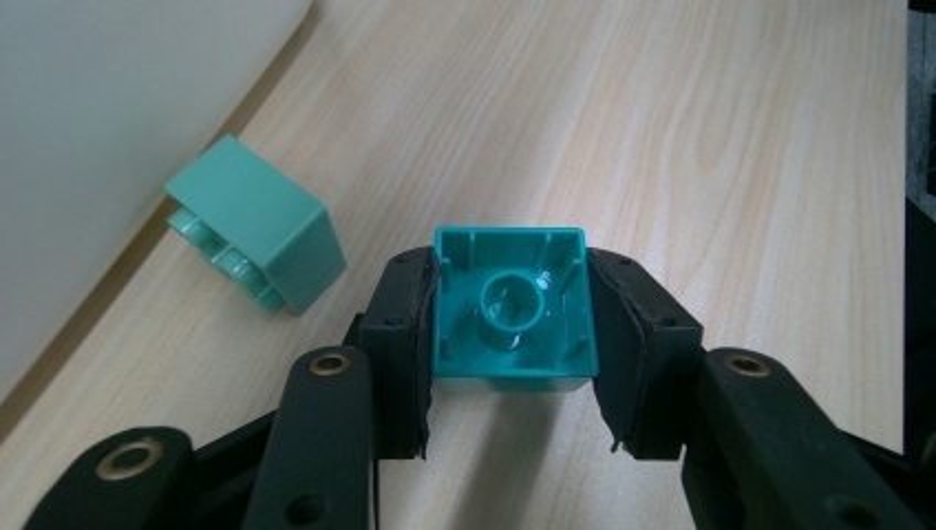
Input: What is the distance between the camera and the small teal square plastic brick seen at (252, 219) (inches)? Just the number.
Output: 4.0
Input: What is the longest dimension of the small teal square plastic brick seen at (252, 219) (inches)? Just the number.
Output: 1.6
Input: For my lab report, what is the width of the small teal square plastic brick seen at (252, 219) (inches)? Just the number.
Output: 1.0
